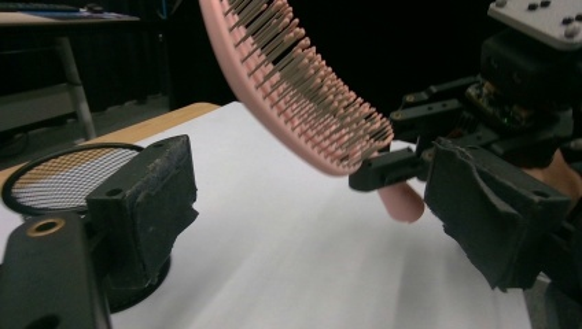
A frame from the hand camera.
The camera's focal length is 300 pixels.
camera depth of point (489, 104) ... 191 millimeters
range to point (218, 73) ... 1473 millimeters
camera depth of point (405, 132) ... 213 millimeters
